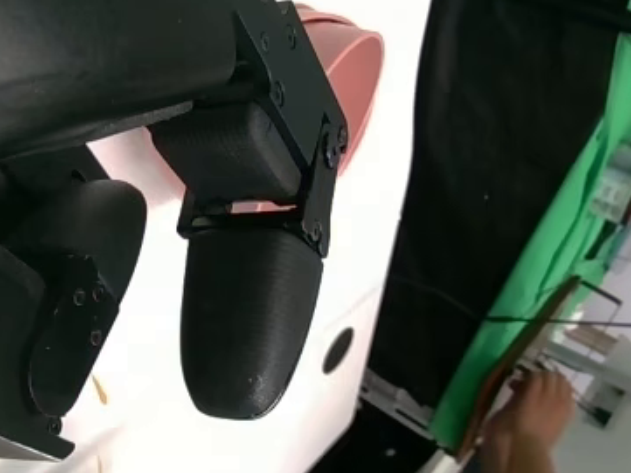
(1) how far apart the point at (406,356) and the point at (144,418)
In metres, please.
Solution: Roughly 0.79 m
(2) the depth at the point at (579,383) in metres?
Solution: Roughly 1.72 m
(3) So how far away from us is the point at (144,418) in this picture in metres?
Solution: Roughly 0.48 m
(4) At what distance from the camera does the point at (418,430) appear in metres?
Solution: Roughly 1.28 m
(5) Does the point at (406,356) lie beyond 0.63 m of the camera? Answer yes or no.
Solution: Yes
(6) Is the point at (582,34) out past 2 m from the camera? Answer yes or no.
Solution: No
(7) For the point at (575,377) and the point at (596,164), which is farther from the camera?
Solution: The point at (575,377)
